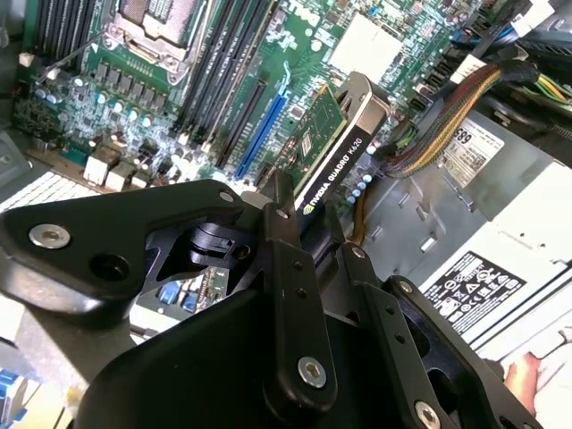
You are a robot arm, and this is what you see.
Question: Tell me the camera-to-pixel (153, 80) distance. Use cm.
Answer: 30.2 cm

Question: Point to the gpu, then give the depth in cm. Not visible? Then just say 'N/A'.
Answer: (335, 156), 12.8 cm

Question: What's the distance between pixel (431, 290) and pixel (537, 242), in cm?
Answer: 6.7 cm

